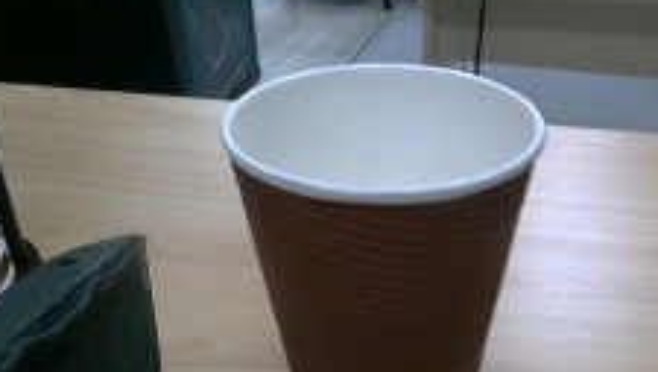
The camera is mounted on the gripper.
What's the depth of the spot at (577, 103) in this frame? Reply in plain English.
The estimated depth of the spot at (577, 103) from the camera is 2.18 m.
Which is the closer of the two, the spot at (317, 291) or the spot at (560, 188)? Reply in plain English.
Of the spot at (317, 291) and the spot at (560, 188), the shallower in depth is the spot at (317, 291).
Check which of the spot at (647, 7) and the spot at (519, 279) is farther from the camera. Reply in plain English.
Ranking the spot at (647, 7) and the spot at (519, 279) by depth, the farther comes out as the spot at (647, 7).
